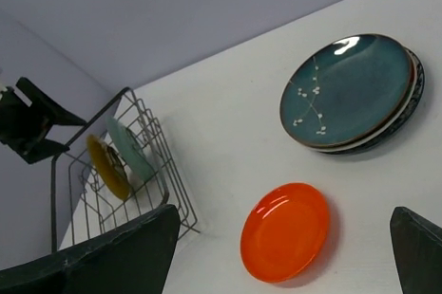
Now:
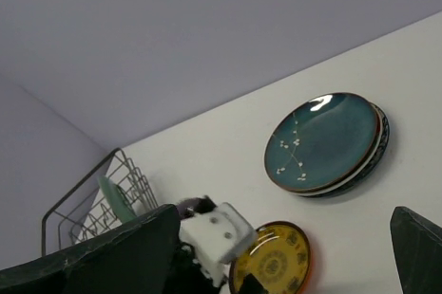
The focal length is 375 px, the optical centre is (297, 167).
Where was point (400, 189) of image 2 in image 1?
[433, 148]
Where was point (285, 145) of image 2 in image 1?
[303, 93]
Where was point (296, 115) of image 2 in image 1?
[316, 59]
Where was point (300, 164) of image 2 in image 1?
[320, 116]
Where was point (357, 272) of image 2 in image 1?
[380, 239]
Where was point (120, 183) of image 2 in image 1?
[130, 126]
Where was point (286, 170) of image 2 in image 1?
[304, 122]
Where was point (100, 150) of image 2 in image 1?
[105, 92]
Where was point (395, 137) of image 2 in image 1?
[431, 88]
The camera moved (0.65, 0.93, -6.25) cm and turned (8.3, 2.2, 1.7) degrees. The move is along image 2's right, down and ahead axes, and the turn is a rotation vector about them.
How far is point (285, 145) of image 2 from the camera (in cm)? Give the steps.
Same point in image 1: (303, 93)
Lens distortion: small
With the camera's turn undone = (303, 93) rotated by (-8.3, -2.2, -1.7) degrees = (287, 148)
Parallax in y = 148 - 145 = 3 px, too small to triangulate
Depth ≈ 70.2 cm
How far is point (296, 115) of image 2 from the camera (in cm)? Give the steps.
Same point in image 1: (316, 59)
Lens distortion: small
With the camera's turn undone = (316, 59) rotated by (-8.3, -2.2, -1.7) degrees = (299, 116)
Parallax in x = 299 - 296 = 3 px, too small to triangulate
Depth ≈ 72.3 cm
